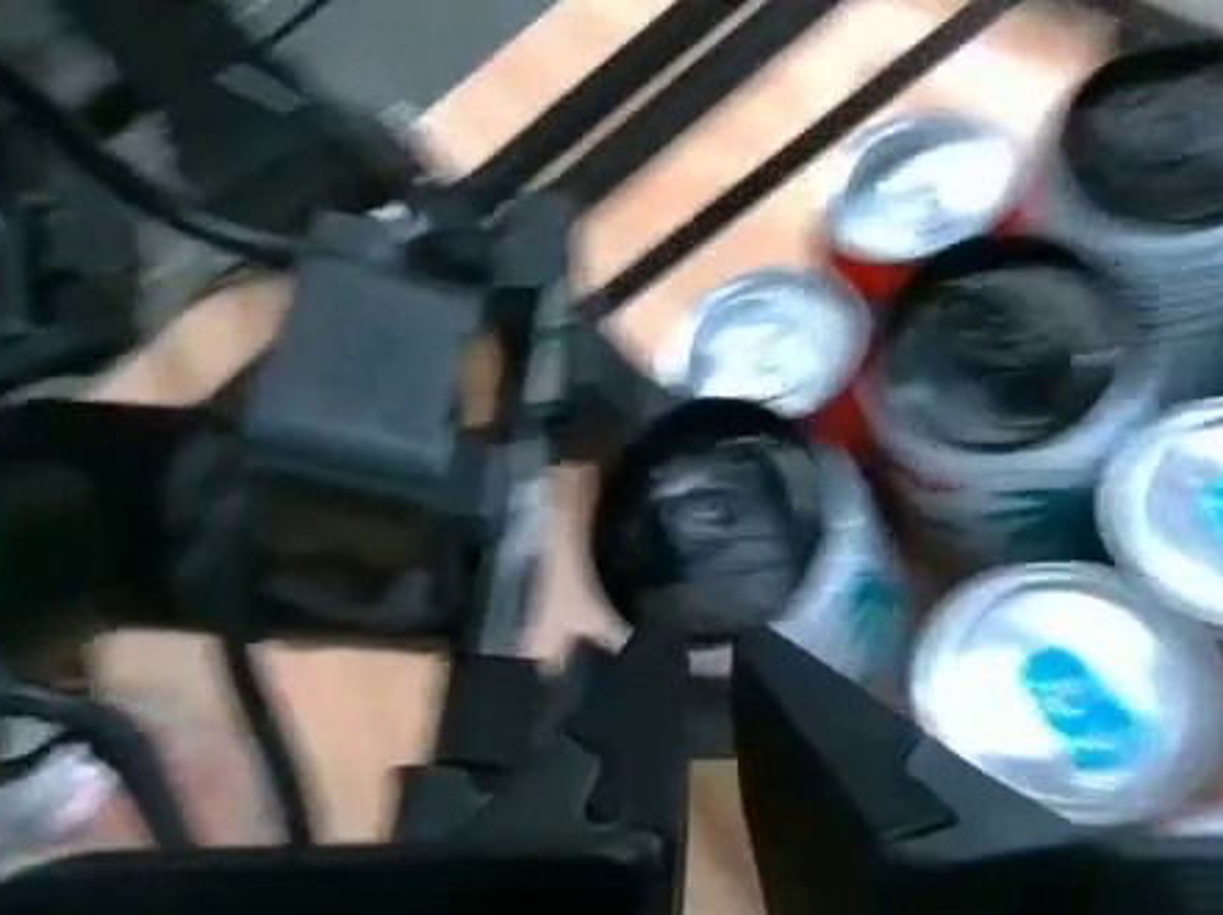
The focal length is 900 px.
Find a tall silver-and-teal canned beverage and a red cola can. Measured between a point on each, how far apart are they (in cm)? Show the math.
Tall silver-and-teal canned beverage: at (1010, 386), depth ≈ 18.9 cm
Red cola can: at (924, 192), depth ≈ 25.8 cm
Offset across the image ≈ 6.5 cm
Depth offset = 25.8 − 18.9 = 6.9 cm
Distance = √(offset across the image² + depth offset²) = √(6.5² + 6.9²) = 9.5 cm
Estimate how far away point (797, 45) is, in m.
0.54
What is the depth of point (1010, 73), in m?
0.48
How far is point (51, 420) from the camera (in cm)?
19.5
